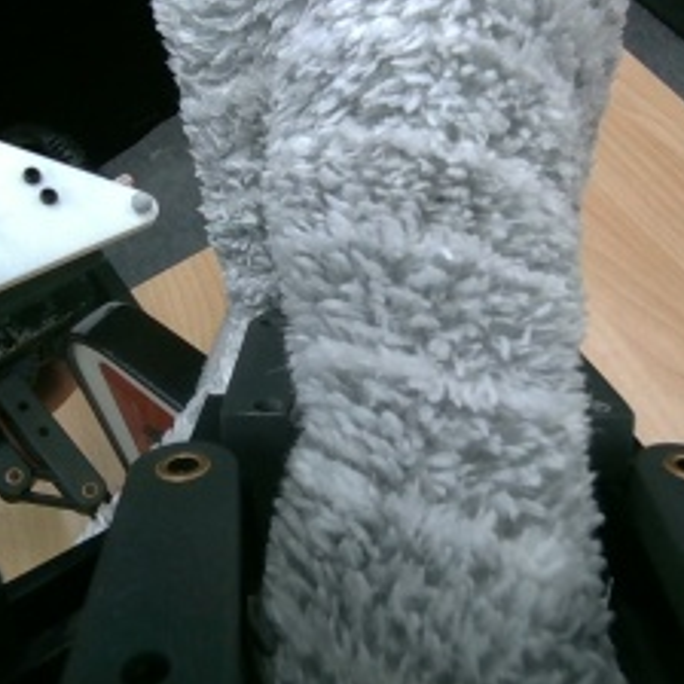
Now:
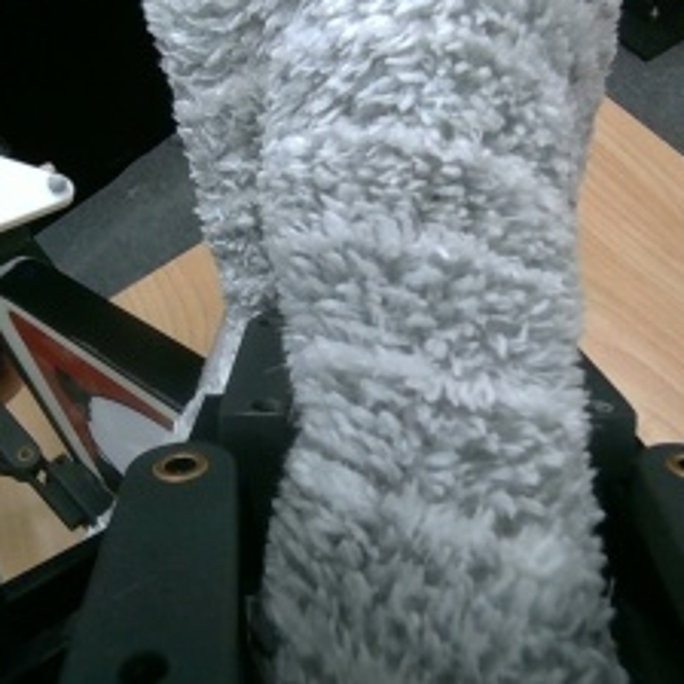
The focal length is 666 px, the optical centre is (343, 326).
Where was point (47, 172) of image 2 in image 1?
[129, 188]
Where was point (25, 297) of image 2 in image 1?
[118, 351]
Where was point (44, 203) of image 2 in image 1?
[128, 224]
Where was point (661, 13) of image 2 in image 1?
out of view
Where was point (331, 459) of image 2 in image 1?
moved
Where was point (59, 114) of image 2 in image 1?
[86, 71]
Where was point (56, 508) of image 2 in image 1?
hidden
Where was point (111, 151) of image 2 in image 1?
[137, 112]
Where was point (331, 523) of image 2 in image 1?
moved
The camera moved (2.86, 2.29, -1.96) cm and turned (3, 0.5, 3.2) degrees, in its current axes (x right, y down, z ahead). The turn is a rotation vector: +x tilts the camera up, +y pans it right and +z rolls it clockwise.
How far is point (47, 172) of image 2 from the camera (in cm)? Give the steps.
Match in image 1: (129, 188)
Lens distortion: small
Corrected for the turn = (129, 188) rotated by (-3, -0.5, -3.2) degrees = (118, 236)
Shift in x = 118 - 47 = 71 px
Pixels from centre = 118 - 343 = -225 px
Depth = (focal length * move right - pixels from centre * move ahead) / shift = (666 * 2.86 - (-225) * (-1.96)) / 71 = (1904.76 - 441) / 71 = 1463.76 / 71 = 20.6 cm
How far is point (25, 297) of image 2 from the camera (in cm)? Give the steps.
Match in image 1: (118, 351)
Lens distortion: small
Corrected for the turn = (118, 351) rotated by (-3, -0.5, -3.2) degrees = (113, 399)
Shift in y = 399 - 297 = 102 px
Pixels from centre = 399 - 326 = 73 px
Depth = (focal length * move down - pixels from centre * move ahead) / shift = (666 * 2.29 - 73 * (-1.96)) / 102 = (1525.14 - (-143.08)) / 102 = 1668.22 / 102 = 16.4 cm
